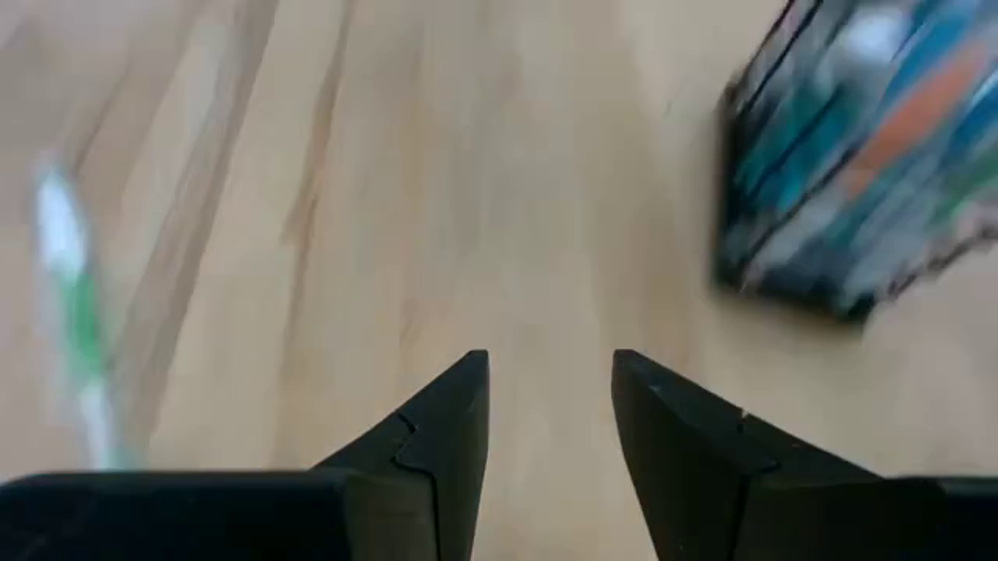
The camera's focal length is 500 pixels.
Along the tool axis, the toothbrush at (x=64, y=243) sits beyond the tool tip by 4.6 inches.
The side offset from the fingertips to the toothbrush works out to 8.1 inches left.
